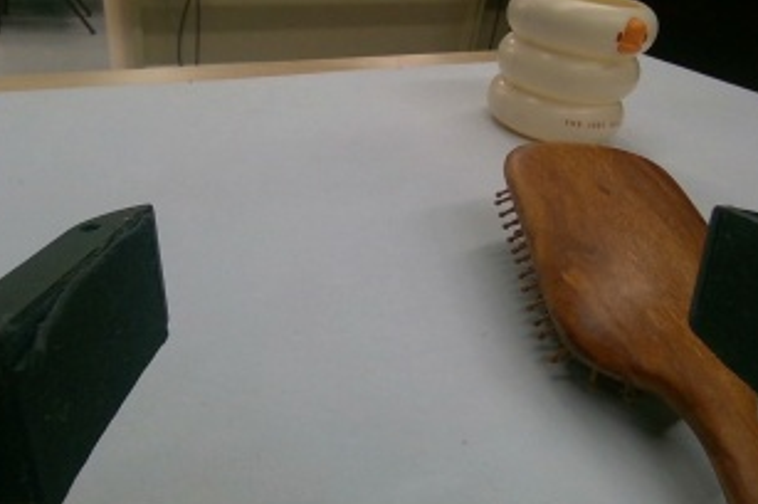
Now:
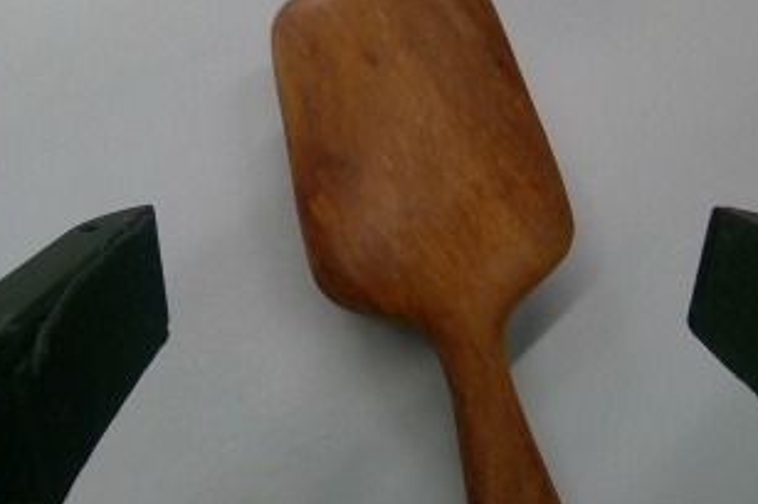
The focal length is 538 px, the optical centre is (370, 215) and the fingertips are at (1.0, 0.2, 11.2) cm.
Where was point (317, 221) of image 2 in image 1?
[571, 286]
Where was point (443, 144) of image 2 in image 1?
[677, 256]
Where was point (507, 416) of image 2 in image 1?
out of view
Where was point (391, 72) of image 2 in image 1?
[623, 201]
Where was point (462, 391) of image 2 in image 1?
[734, 454]
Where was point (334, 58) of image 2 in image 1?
[573, 182]
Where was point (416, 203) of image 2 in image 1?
[665, 289]
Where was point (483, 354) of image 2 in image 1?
[750, 424]
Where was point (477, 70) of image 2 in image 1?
[688, 219]
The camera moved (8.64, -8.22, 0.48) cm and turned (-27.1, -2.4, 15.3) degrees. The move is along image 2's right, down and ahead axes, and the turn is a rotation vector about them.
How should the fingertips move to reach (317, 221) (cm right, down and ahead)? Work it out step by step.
Same point in image 1: (571, 286)
Lens distortion: small
Corrected for the turn = (571, 286) rotated by (27.1, 2.4, -15.3) degrees = (591, -41)
Parallax in x = 591 − 317 = 274 px
Pixels from centre = 591 − 370 = 221 px
Depth = (focal length × move right − pixels from centre × move ahead) / parallax = (538 × 8.64 − 221 × 0.48) / 274 = (4648.32 − 106.08) / 274 = 4542.24 / 274 = 16.6 cm
Right of the camera = (x − centre x) × depth / focal length = (317 − 370) × 16.6 / 538 = -1.6 cm
Down from the camera = (y − centre y) × depth / focal length = (221 − 215) × 16.6 / 538 = 0.2 cm
From the fingertips = (right, down, depth) − fingertips = (-1.6, 0.2, 16.6) − (1.0, 0.2, 11.2) = (-2.6, 0.0, 5.4) cm
Between the fingers? no
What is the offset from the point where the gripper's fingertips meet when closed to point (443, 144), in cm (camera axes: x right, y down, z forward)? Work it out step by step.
Same point in image 1: (677, 256)
Lens distortion: small
Corrected for the turn = (677, 256) rotated by (27.1, 2.4, -15.3) degrees = (711, -114)
Parallax in x = 711 − 443 = 268 px
Pixels from centre = 711 − 370 = 341 px
Depth = (focal length × move right − pixels from centre × move ahead) / parallax = (538 × 8.64 − 341 × 0.48) / 268 = (4648.32 − 163.68) / 268 = 4484.64 / 268 = 16.7 cm
Right of the camera = (x − centre x) × depth / focal length = (443 − 370) × 16.7 / 538 = 2.3 cm
Down from the camera = (y − centre y) × depth / focal length = (144 − 215) × 16.7 / 538 = -2.2 cm
From the fingertips = (right, down, depth) − fingertips = (2.3, -2.2, 16.7) − (1.0, 0.2, 11.2) = (1.3, -2.4, 5.5) cm
Between the fingers? no
